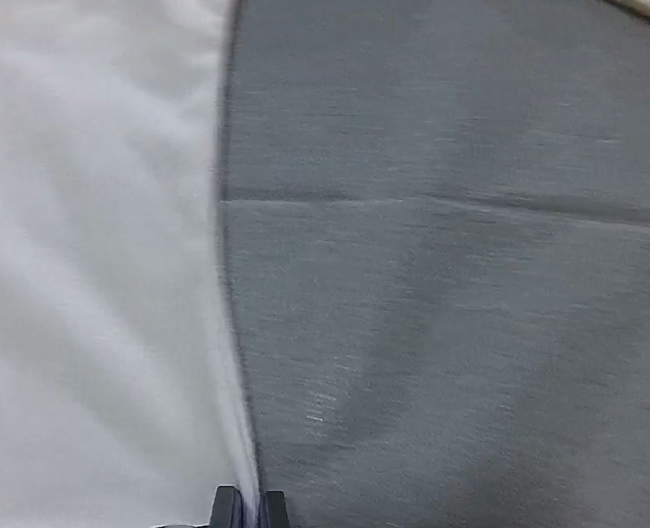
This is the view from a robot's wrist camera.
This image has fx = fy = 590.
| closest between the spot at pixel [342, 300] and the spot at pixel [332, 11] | spot at pixel [342, 300] |
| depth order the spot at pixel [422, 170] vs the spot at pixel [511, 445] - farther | spot at pixel [422, 170] |
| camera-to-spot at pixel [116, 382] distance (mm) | 185 |
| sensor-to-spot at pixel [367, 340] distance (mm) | 200 |
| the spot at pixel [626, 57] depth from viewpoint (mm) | 268 |
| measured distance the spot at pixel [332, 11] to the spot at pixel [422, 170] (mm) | 92 |
